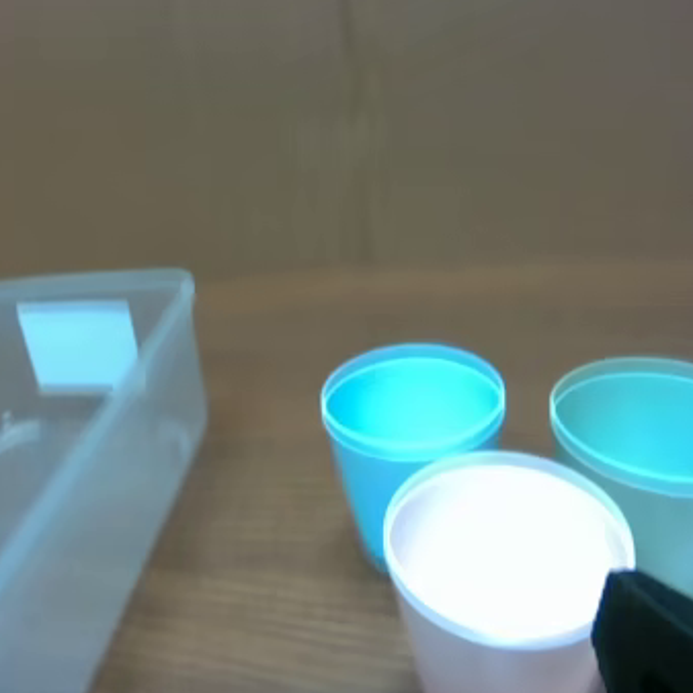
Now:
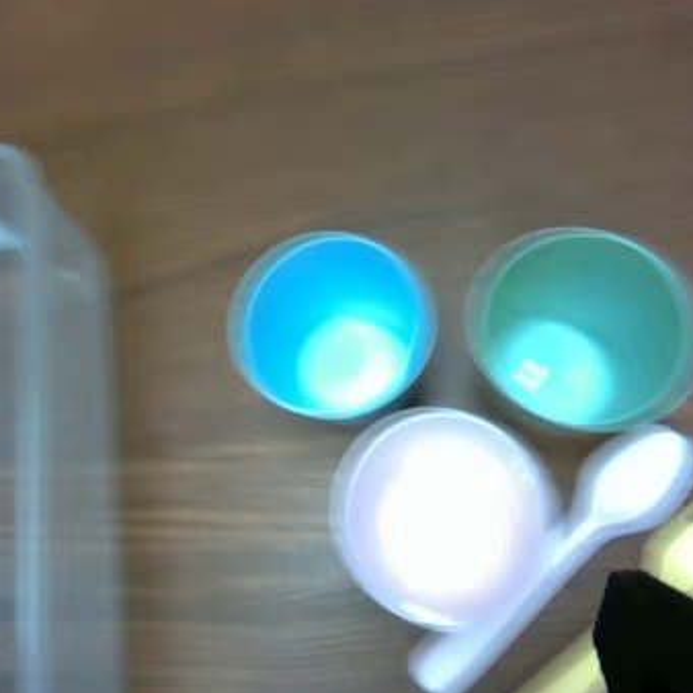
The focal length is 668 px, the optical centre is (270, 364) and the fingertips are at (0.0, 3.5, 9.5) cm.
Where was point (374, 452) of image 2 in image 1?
[434, 481]
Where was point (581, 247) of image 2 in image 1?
[649, 384]
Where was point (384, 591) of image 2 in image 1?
[417, 597]
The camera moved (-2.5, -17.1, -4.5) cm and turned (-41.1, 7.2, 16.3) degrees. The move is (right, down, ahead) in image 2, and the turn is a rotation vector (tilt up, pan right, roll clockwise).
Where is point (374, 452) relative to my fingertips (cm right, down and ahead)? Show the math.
Match in image 1: (434, 481)
Lens distortion: small
Corrected for the turn = (434, 481) rotated by (41.1, -7.2, -16.3) degrees = (317, -80)
Shift in y = -80 - 452 = -532 px
Pixels from centre = -80 - 364 = -444 px
Depth = (focal length · move down - pixels from centre · move ahead) / shift = (668 · (-17.1) - (-444) · (-4.5)) / (-532) = (-11422.8 - 1998) / (-532) = -13420.8 / (-532) = 25.2 cm
Right of the camera = (x - centre x) · depth / focal length = (374 - 270) · 25.2 / 668 = 3.9 cm
Down from the camera = (y - centre y) · depth / focal length = (452 - 364) · 25.2 / 668 = 3.3 cm
From the fingertips = (right, down, depth) - fingertips = (3.9, 3.3, 25.2) - (0.0, 3.5, 9.5) = (3.9, -0.2, 15.7) cm
Would closing now pinch that exact spot? no
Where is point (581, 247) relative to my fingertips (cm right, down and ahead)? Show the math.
Match in image 1: (649, 384)
Lens distortion: small
Corrected for the turn = (649, 384) rotated by (41.1, -7.2, -16.3) degrees = (560, -304)
Shift in y = -304 - 247 = -551 px
Pixels from centre = -304 - 364 = -668 px
Depth = (focal length · move down - pixels from centre · move ahead) / shift = (668 · (-17.1) - (-668) · (-4.5)) / (-551) = (-11422.8 - 3006) / (-551) = -14428.8 / (-551) = 26.2 cm
Right of the camera = (x - centre x) · depth / focal length = (581 - 270) · 26.2 / 668 = 12.2 cm
Down from the camera = (y - centre y) · depth / focal length = (247 - 364) · 26.2 / 668 = -4.6 cm
From the fingertips = (right, down, depth) - fingertips = (12.2, -4.6, 26.2) - (0.0, 3.5, 9.5) = (12.2, -8.1, 16.7) cm
Would closing now pinch that exact spot? no
